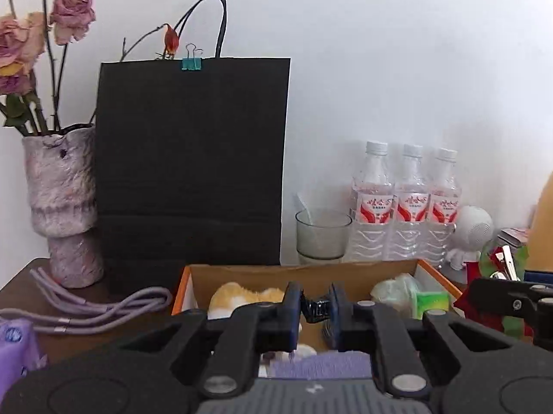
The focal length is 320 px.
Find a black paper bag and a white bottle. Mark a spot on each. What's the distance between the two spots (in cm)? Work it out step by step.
Black paper bag: pixel (190, 146), depth ≈ 35.8 cm
White bottle: pixel (373, 189), depth ≈ 47.0 cm
Gap across the image ≈ 23.6 cm
Depth gap = 47.0 - 35.8 = 11.2 cm
Total distance = √(gap across the image² + depth gap²) = √(23.6² + 11.2²) = 26.1 cm
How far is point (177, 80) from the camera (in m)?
0.337
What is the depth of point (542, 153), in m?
0.562
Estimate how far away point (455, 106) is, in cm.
50.1
